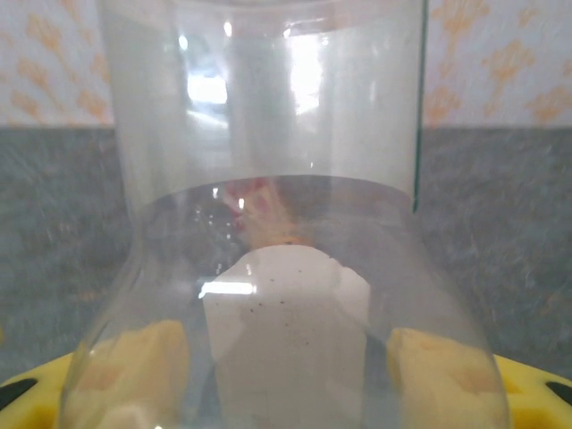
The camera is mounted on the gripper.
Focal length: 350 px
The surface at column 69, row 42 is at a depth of 51.4 cm.
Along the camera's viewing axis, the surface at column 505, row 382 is 6.5 cm out.
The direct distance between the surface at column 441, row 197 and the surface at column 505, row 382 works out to 40.8 cm.
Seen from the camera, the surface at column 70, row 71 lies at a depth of 55.7 cm.
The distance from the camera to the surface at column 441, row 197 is 44.0 cm.
